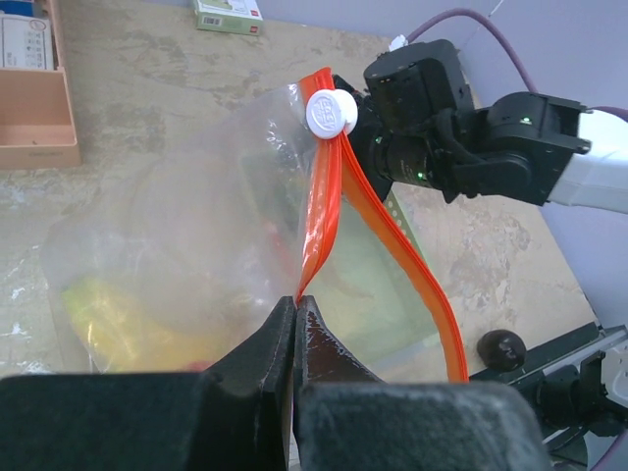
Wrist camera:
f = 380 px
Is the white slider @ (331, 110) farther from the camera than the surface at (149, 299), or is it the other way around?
the surface at (149, 299)
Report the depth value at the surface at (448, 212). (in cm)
68.8 centimeters
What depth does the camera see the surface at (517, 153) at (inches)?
10.8 inches
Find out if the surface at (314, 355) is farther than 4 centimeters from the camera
yes
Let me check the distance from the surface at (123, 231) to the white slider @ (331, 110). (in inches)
14.6 inches
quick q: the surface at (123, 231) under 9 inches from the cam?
no
